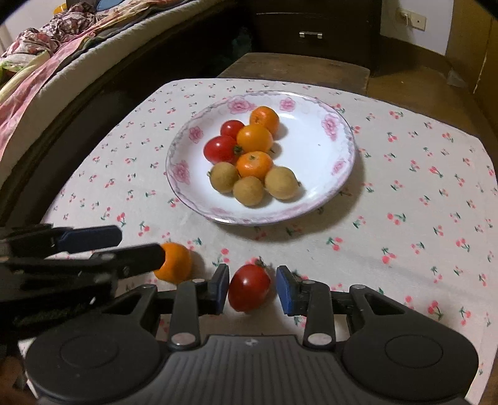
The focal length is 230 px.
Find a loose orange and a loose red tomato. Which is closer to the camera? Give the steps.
Loose orange: at (175, 261), depth ≈ 17.4 cm
Loose red tomato: at (249, 287), depth ≈ 13.5 cm
Depths: 13.5 < 17.4
Answer: loose red tomato
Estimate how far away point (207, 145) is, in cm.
22.8
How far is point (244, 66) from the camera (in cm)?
40.5
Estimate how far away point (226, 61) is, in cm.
74.1
